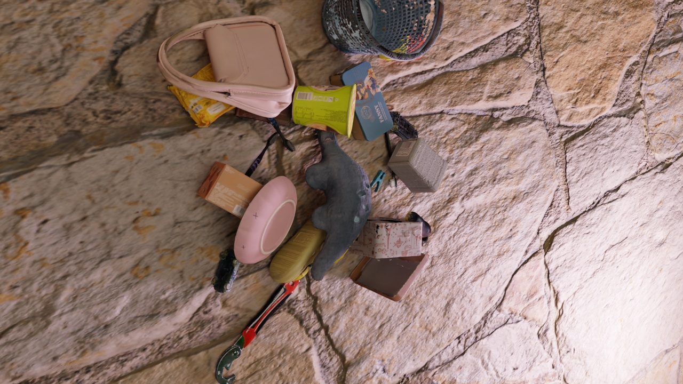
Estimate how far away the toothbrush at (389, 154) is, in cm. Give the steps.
Edges: (387, 131), (394, 187)
Real size across the view ≈ 13.8 cm
Apparent size = √((394 - 387)² + (187 - 131)²) = 56 px
Focal length ≈ 490 px
Distance = focal length × real size / apparent size = 490 × 13.8 / 56 = 120.8 cm
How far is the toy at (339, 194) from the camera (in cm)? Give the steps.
Edges: (317, 130), (326, 273)
Real size across the view ≈ 30.2 cm
Apparent size = √((326 - 317)² + (273 - 130)²) = 143 px
Distance = focal length × real size / apparent size = 490 × 30.2 / 143 = 103.5 cm
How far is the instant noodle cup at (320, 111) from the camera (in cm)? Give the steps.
Edges: (292, 111), (354, 111)
Real size across the view ≈ 13.1 cm
Apparent size = 354 - 292 = 62 px
Distance = focal length × real size / apparent size = 490 × 13.1 / 62 = 103.5 cm
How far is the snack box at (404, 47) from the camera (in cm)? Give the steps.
Edges: (379, 55), (426, 37)
Real size across the view ≈ 11.9 cm
Apparent size = √((426 - 379)² + (55 - 37)²) = 50 px
Distance = focal length × real size / apparent size = 490 × 11.9 / 50 = 116.6 cm
